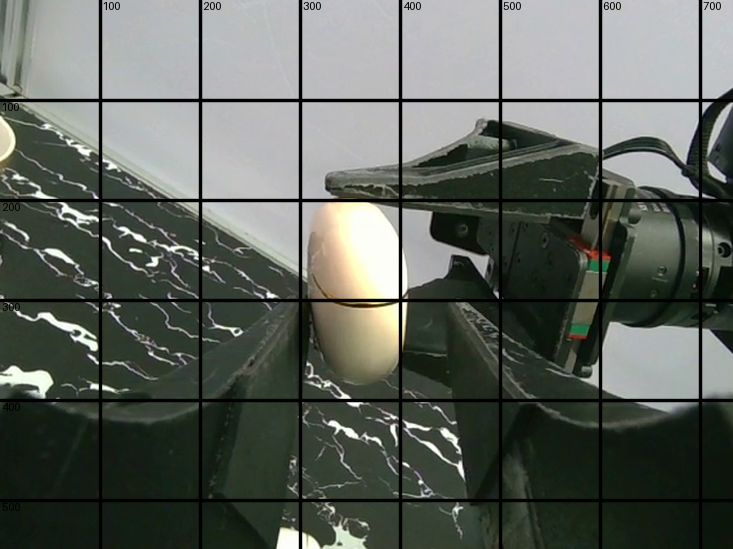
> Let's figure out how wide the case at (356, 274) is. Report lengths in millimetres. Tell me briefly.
That'd be about 25 mm.
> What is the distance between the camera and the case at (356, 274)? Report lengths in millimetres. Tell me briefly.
Somewhere near 120 mm.
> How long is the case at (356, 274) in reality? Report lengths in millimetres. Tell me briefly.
Maybe 48 mm.
